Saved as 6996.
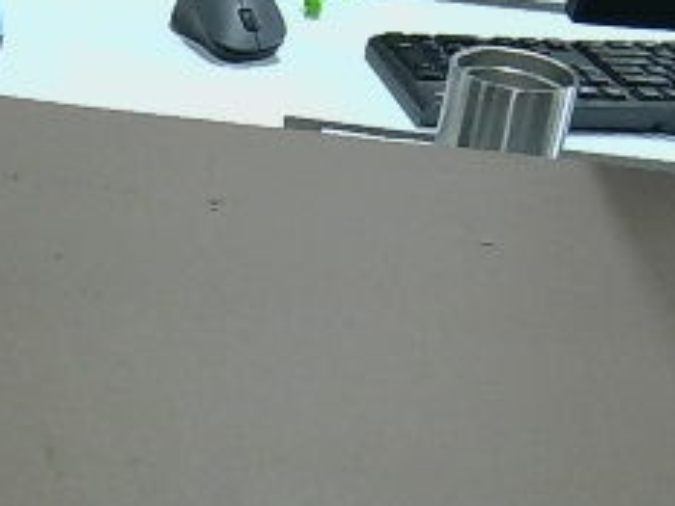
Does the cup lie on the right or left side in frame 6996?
Right.
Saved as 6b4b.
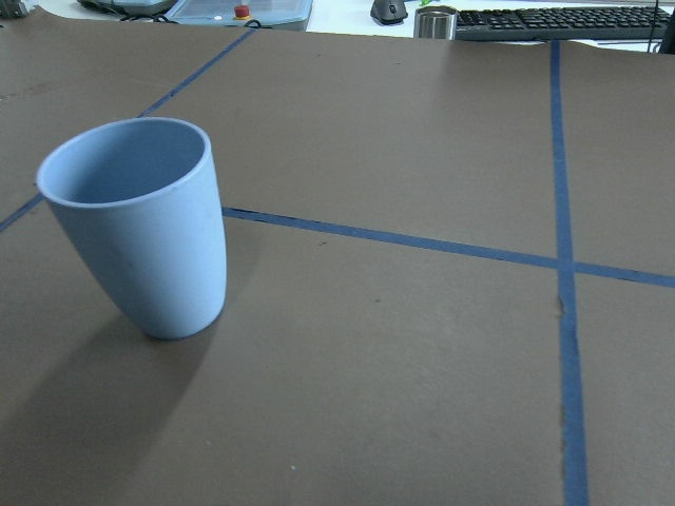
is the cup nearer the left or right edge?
Left.
